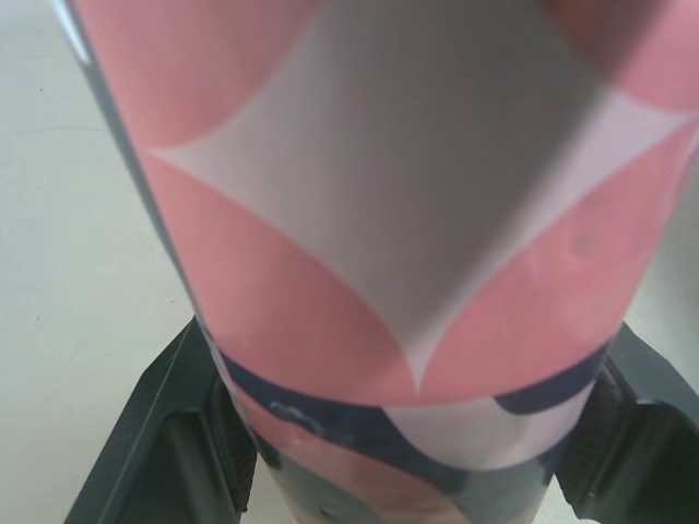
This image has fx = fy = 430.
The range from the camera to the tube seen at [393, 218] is 4.5 centimetres.
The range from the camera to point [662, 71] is 4.1 centimetres.
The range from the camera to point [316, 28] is 3.6 centimetres.
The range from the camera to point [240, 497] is 7.1 centimetres.
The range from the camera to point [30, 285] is 13.8 centimetres.
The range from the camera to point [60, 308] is 13.3 centimetres.
